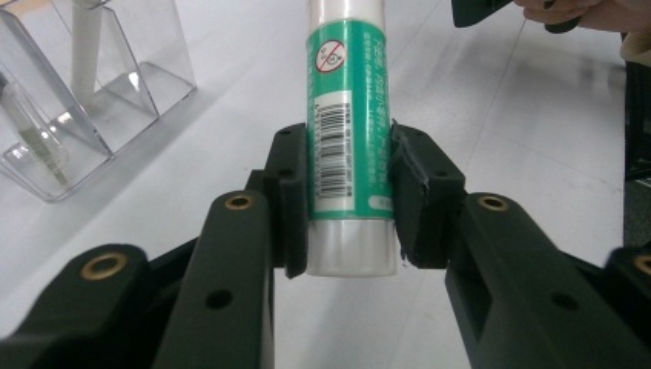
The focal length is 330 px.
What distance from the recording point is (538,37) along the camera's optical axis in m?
0.35

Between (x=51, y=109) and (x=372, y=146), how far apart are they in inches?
6.58

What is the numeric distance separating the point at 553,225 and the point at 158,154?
0.865 ft

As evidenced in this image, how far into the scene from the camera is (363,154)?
0.314ft

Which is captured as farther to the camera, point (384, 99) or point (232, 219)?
point (384, 99)

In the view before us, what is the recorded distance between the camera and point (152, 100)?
0.725 ft

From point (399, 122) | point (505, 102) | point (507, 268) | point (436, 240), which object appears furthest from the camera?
point (505, 102)

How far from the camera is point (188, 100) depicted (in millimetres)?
248

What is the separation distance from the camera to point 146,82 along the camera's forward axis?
21.0 cm

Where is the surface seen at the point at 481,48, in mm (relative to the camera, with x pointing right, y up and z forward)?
(155, 133, 326)

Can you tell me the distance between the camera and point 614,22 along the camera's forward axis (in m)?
0.25

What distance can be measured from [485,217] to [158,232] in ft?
0.57

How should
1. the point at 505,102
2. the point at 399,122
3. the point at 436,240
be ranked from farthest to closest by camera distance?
the point at 505,102, the point at 399,122, the point at 436,240

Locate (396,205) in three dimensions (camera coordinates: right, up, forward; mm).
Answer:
(21, -6, 96)

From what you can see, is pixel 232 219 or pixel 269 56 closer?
pixel 232 219

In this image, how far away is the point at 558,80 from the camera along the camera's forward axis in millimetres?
306

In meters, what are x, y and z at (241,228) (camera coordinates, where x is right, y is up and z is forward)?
(-0.017, -0.009, 0.068)

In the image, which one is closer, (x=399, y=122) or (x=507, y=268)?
(x=507, y=268)

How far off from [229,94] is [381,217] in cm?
20.0

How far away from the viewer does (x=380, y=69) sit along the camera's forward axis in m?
0.10

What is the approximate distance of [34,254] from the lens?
0.574ft

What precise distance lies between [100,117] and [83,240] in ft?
0.23

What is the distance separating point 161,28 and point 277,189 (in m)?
0.18
